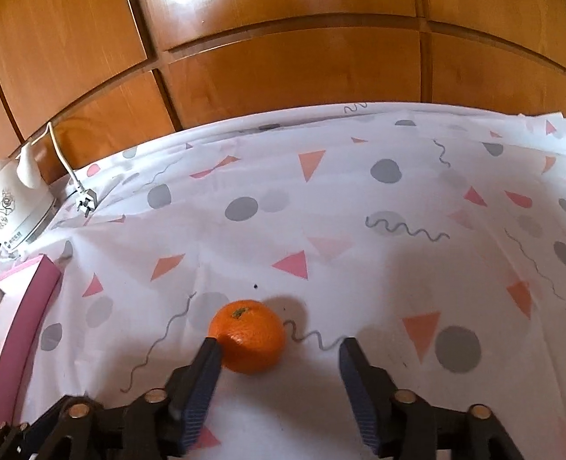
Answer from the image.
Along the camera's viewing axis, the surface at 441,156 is 0.231 meters out.
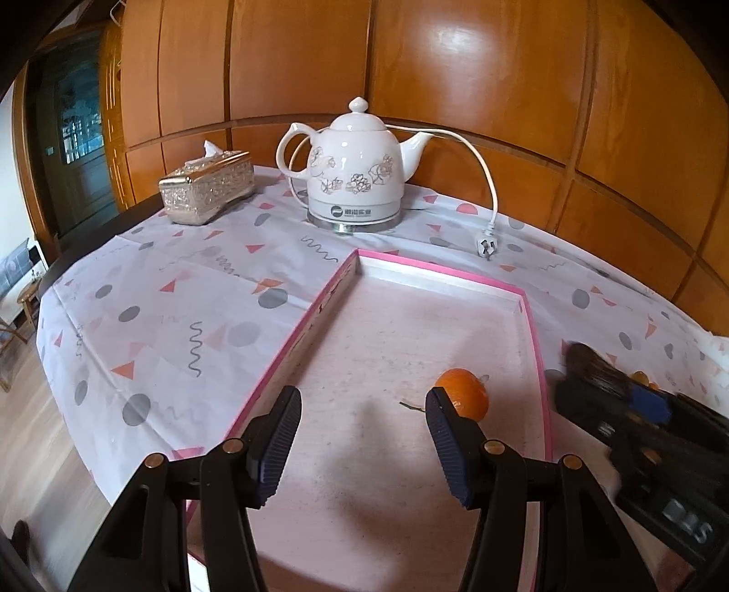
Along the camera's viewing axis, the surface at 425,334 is 0.241 meters out.
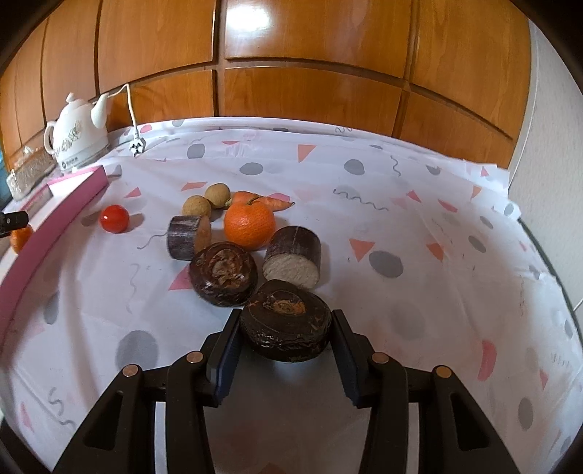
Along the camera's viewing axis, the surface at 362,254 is 0.173 meters out.
